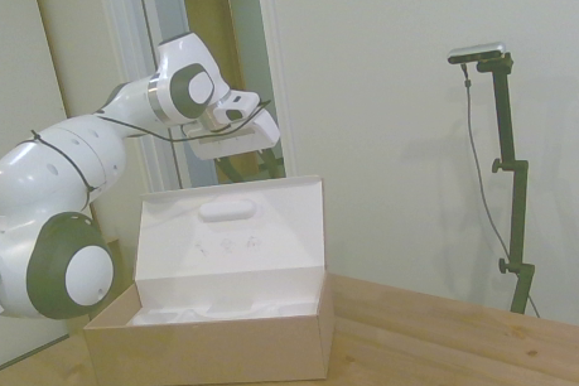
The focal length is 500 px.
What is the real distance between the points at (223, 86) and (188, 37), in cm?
10.8
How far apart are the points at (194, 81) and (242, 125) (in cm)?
13.8
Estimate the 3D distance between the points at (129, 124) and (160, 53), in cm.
13.5
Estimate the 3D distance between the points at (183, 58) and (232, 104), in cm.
12.5
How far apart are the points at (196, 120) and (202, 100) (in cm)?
3.6
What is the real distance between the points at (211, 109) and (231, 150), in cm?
11.2
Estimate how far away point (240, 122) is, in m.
0.945
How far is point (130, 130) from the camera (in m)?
0.870
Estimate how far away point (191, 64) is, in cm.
86.4
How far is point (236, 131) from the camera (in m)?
0.978
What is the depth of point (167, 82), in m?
0.822
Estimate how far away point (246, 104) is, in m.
0.934
